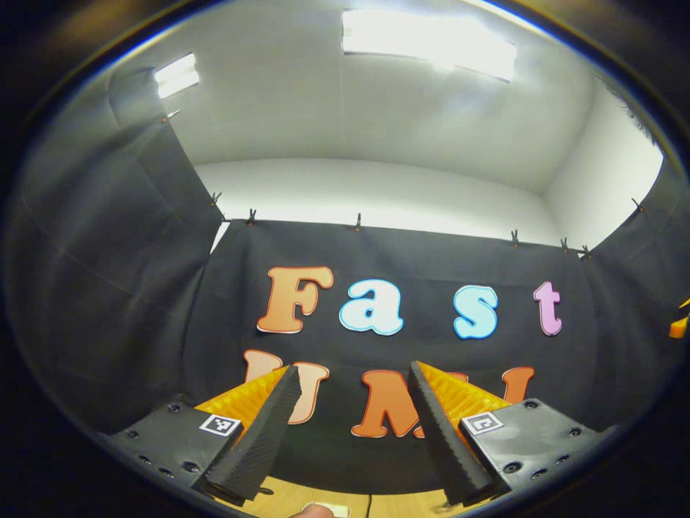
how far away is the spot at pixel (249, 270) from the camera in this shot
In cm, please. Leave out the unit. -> 70.2
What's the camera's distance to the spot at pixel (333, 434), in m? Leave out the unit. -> 0.451
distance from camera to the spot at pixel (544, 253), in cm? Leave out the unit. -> 68.9
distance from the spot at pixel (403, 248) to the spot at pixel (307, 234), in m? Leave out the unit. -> 0.322
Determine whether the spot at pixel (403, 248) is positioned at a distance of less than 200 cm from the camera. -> Yes.
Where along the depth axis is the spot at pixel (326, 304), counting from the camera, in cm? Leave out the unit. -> 64.8
